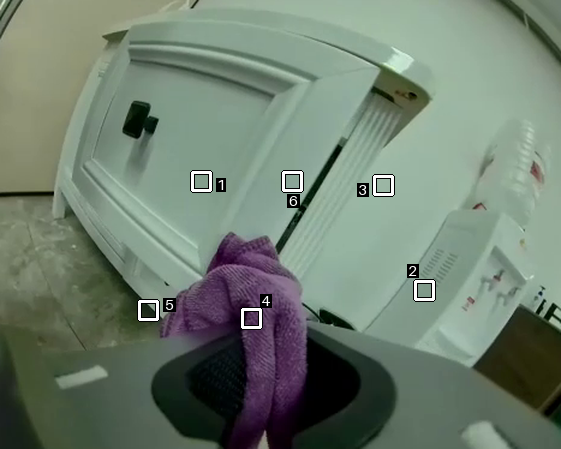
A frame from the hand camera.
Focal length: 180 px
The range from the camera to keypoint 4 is 8 cm.
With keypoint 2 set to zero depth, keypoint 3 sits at 13 cm.
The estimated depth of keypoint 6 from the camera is 11 cm.
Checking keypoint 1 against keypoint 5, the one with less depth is keypoint 1.
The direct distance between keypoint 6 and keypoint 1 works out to 7 cm.
